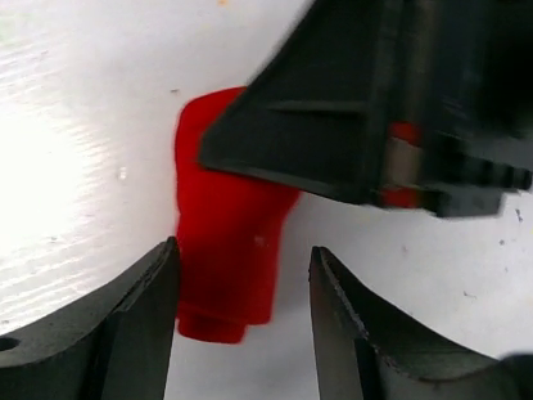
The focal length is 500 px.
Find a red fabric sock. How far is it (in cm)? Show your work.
Position in the image: (231, 215)
Edge pixels: (178, 216), (285, 215)
Apparent size = sqrt((285 - 178)^2 + (216 - 215)^2) = 107 px
Physical size: about 3.7 cm
Distance = focal length * physical size / apparent size = 500 * 3.7 / 107 = 17.3 cm
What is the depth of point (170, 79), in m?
0.206
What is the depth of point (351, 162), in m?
0.137
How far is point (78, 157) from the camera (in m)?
0.197
